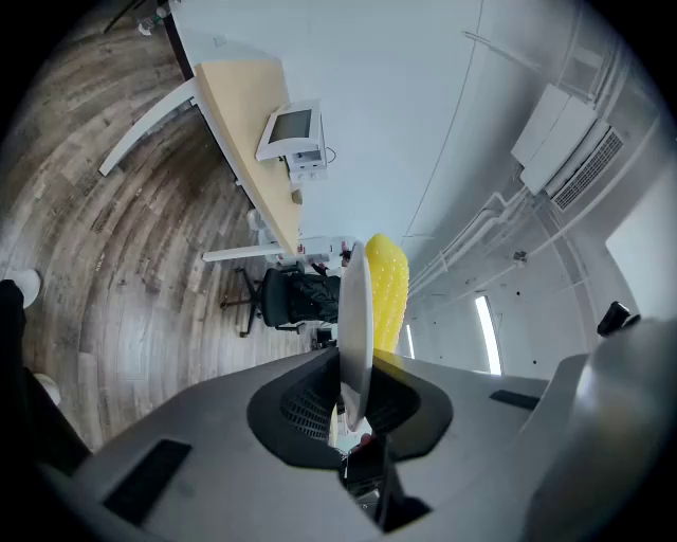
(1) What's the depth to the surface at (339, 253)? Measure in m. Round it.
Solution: About 2.29 m.
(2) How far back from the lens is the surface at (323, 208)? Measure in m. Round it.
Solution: About 1.82 m.
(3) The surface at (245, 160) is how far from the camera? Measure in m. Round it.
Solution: About 0.42 m.
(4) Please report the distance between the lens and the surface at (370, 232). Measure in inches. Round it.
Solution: About 90 in.
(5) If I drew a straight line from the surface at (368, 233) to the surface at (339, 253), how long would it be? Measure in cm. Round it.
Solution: About 54 cm.
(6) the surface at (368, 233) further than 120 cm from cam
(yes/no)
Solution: Yes.
